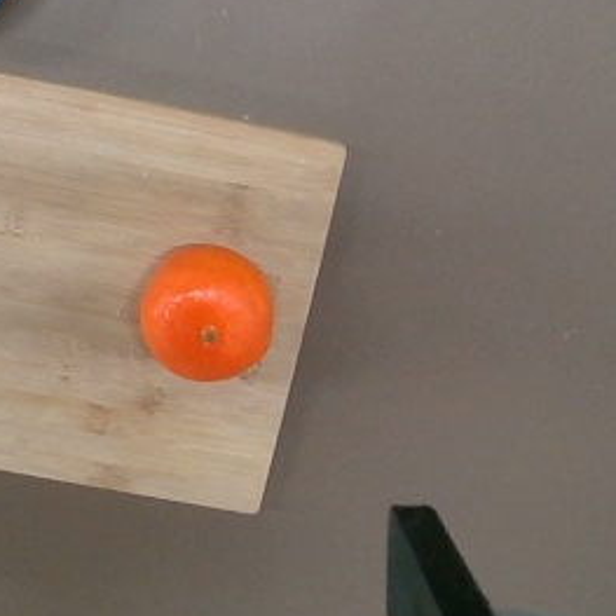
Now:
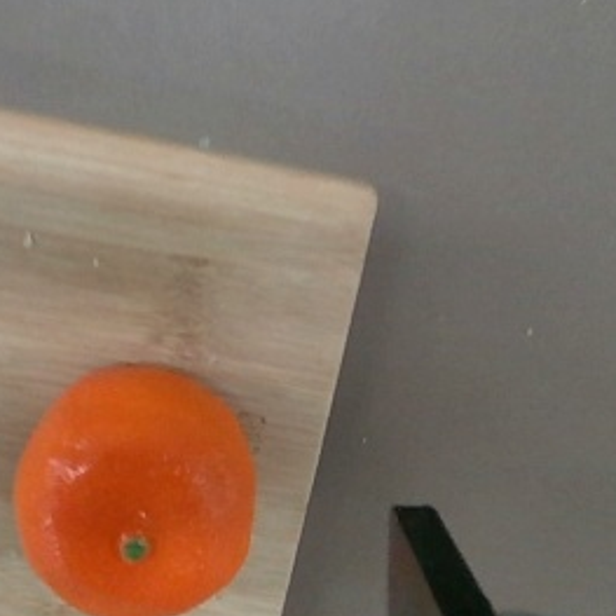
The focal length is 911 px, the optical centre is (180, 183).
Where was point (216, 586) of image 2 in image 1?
[252, 362]
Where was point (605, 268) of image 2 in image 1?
[483, 194]
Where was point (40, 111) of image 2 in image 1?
[151, 99]
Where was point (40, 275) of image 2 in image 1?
[151, 194]
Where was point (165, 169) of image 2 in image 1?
[223, 134]
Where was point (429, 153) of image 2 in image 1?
[378, 125]
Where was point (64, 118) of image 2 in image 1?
[164, 103]
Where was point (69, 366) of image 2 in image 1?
[166, 247]
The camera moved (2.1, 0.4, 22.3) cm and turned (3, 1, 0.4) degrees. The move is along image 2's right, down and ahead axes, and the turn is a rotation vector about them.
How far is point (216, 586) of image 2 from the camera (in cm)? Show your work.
In image 1: (252, 362)
Lens distortion: small
Without the rotation = (252, 362) rotated by (-3, -1, -0.4) degrees = (238, 411)
Parallax in y = 411 - 586 = -175 px
Pixels from centre = 411 - 183 = 228 px
Depth = (focal length × move down - pixels from centre × move ahead) / parallax = (911 × 0.4 - 228 × 22.3) / (-175) = (364.4 - 5084.4) / (-175) = -4720 / (-175) = 27.0 cm
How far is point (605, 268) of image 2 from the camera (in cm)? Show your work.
In image 1: (483, 194)
Lens distortion: small
Without the rotation = (483, 194) rotated by (-3, -1, -0.4) degrees = (466, 240)
Parallax in x = 466 - 605 = -139 px
Pixels from centre = 466 - 180 = 286 px
Depth = (focal length × move right - pixels from centre × move ahead) / parallax = (911 × 2.1 - 286 × 22.3) / (-139) = (1913.1 - 6377.8) / (-139) = -4464.7 / (-139) = 32.1 cm
